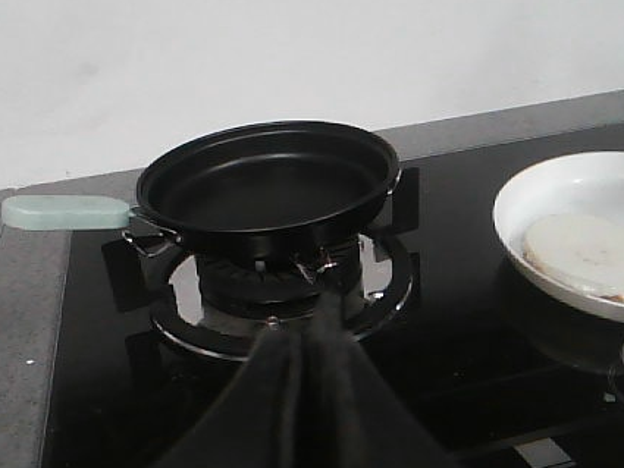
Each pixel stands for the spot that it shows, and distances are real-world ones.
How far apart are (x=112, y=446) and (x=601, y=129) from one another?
0.56 metres

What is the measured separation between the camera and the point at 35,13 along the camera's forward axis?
2.074ft

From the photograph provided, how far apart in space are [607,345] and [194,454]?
37.9cm

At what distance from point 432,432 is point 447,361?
2.22 inches

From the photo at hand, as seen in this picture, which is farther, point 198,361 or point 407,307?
point 407,307

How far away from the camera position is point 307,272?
405mm

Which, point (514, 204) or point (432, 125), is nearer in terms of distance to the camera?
point (514, 204)

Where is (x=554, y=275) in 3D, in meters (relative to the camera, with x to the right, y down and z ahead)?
(0.147, 0.025, 0.439)

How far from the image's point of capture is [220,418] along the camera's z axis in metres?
0.09

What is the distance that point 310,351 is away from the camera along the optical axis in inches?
4.52

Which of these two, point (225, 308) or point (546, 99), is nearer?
point (225, 308)

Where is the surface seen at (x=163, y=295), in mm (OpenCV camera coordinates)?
(-96, 40, 467)

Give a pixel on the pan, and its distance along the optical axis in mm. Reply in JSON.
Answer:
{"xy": [266, 178], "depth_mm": 515}

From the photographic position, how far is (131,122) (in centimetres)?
69.9

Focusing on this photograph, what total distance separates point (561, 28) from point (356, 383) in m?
0.75

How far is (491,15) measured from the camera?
2.410 feet

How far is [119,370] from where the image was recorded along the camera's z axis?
42.9 centimetres

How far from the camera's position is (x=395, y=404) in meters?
0.09
